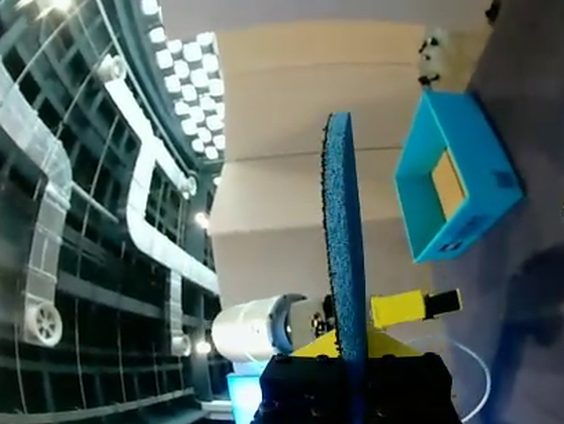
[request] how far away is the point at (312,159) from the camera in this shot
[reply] 232 centimetres.
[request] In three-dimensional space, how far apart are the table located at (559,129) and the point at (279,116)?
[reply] 221 centimetres.
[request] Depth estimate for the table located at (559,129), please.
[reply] 30 centimetres.
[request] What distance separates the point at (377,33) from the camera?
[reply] 208 centimetres.
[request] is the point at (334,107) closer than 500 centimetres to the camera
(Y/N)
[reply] Y.
